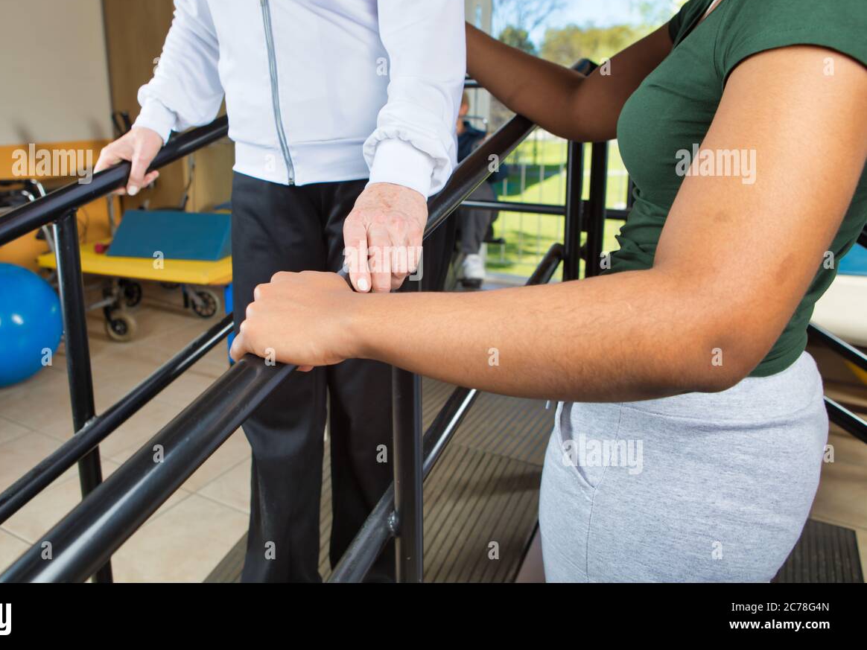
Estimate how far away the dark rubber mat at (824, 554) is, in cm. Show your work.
Endpoints: (773, 579), (864, 578)
True size ≈ 24.6 cm
Size in the image = √((864 − 773)² + (579 − 578)²) = 91 px
Focal length ≈ 700 px
Depth = focal length × true size ÷ size in the image = 700 × 24.6 ÷ 91 = 189.2 cm
